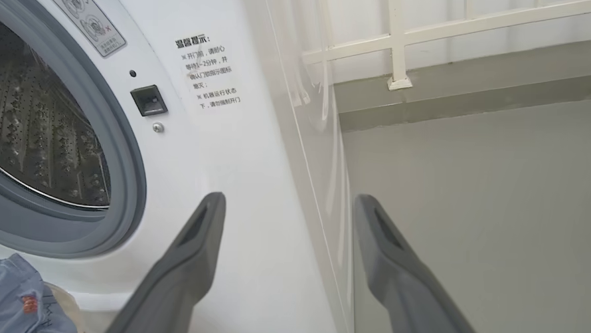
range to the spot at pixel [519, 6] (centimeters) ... 71.2
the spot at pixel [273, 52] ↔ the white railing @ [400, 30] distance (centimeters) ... 66.8
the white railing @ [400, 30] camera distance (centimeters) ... 74.8
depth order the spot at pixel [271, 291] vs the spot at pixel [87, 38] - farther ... spot at pixel [271, 291]
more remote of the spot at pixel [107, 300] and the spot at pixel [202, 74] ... spot at pixel [107, 300]
